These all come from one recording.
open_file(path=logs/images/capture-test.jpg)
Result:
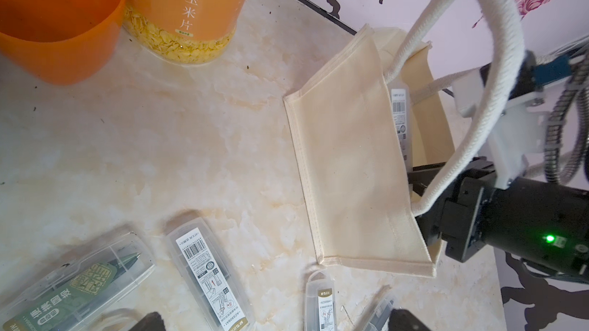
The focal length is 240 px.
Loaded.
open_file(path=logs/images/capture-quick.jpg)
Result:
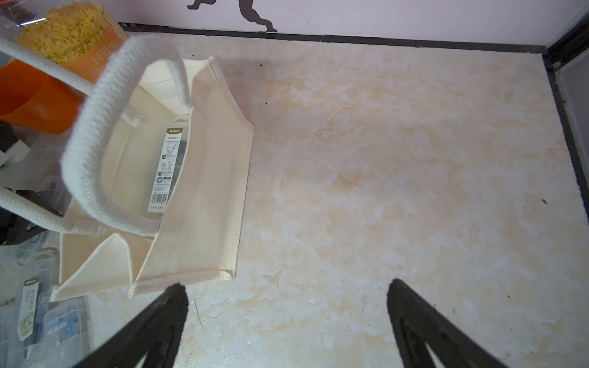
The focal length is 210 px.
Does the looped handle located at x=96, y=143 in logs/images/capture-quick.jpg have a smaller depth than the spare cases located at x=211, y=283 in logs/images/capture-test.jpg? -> Yes
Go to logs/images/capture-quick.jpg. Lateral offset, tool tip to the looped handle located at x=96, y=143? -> Left by 83 millimeters
